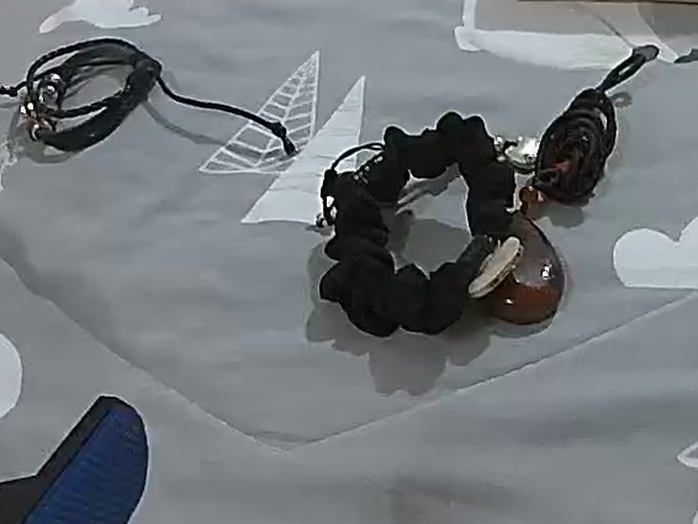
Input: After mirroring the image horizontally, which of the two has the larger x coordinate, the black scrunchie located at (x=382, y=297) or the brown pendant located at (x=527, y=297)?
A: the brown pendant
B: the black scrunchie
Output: B: the black scrunchie
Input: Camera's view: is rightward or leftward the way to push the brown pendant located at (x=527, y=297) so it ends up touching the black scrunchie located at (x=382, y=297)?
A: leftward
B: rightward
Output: A: leftward
